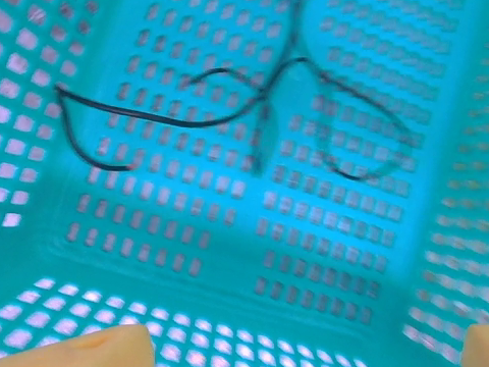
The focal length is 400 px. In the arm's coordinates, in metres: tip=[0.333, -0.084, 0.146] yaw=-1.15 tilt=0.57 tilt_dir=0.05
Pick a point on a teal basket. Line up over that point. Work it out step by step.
Teal basket: at (307, 298)
Spot straight below the gripper: (253, 279)
Offset right in the image ≈ 0.029 m
Offset up in the image ≈ -0.011 m
Image right, in the arm's axes = (cos(yaw), sin(yaw)) = (cos(-1.15), sin(-1.15)) = (0.408, -0.913)
Image up, in the arm's axes = (-sin(yaw), cos(yaw)) = (0.913, 0.408)
Move = offset right × image right + offset up × image up = 0.029 × (0.408, -0.913) + (-0.011) × (0.913, 0.408) = (0.002, -0.031) m
Target = tip + move = (0.333, -0.084) + (0.002, -0.031) = (0.335, -0.115) m
Length of the move = √(0.002² + (-0.031)²) = 0.031 m
Lined up before moving (within 0.02 m)? 0.031 ≥ 0.02, so no
